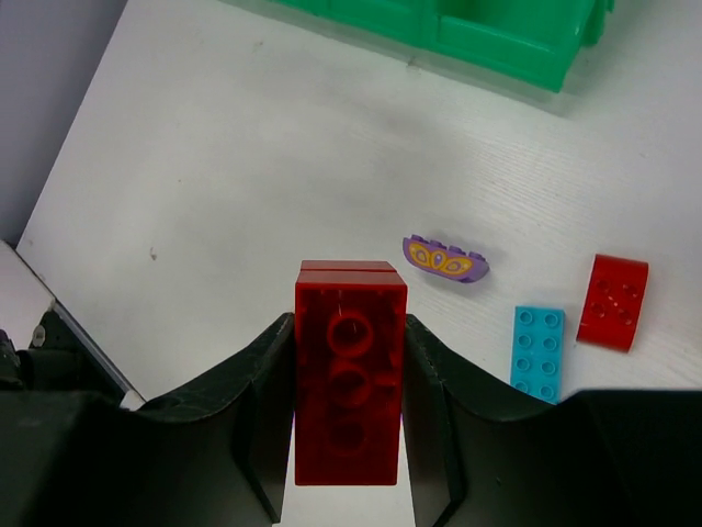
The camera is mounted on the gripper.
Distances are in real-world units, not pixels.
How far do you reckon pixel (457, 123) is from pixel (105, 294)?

Around 46.3cm.

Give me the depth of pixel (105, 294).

Around 54.0cm.

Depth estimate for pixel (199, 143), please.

Around 50.2cm.

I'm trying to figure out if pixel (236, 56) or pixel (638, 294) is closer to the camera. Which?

Pixel (638, 294).

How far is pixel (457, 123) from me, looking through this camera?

Around 36.2cm.

